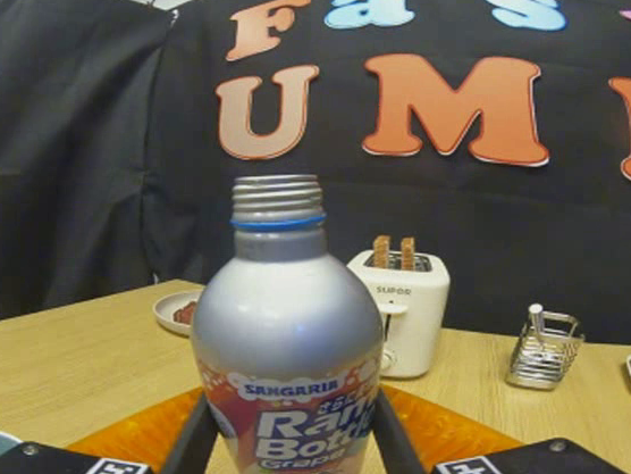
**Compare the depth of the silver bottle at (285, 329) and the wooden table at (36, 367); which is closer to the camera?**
the silver bottle

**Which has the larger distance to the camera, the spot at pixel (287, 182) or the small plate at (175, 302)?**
the small plate at (175, 302)

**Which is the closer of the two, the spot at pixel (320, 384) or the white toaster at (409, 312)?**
the spot at pixel (320, 384)

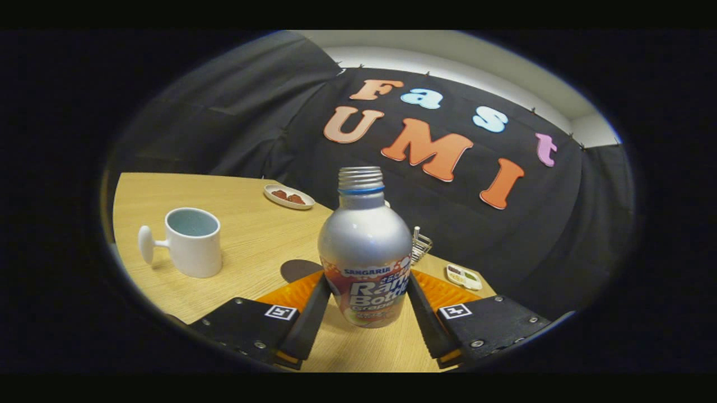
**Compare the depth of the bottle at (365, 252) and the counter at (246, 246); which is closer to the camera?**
the bottle

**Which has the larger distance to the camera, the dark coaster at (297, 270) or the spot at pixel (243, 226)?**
the spot at pixel (243, 226)

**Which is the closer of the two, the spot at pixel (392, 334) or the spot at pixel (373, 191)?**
the spot at pixel (373, 191)

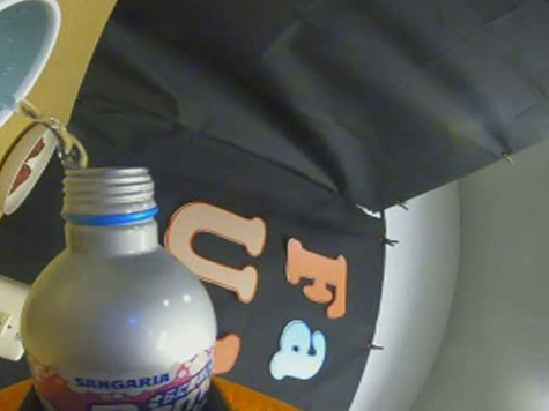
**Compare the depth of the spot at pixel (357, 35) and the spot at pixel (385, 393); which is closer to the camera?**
the spot at pixel (357, 35)

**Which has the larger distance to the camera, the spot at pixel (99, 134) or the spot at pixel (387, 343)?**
the spot at pixel (387, 343)

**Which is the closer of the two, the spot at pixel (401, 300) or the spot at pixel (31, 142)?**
the spot at pixel (31, 142)

